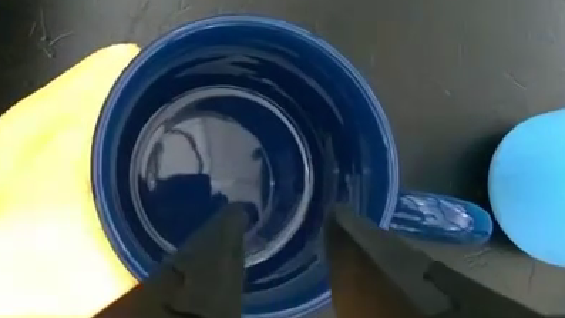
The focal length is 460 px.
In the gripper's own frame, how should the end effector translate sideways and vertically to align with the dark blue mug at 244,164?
Left by 1.1 centimetres, down by 3.6 centimetres
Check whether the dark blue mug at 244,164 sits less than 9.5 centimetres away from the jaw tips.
No
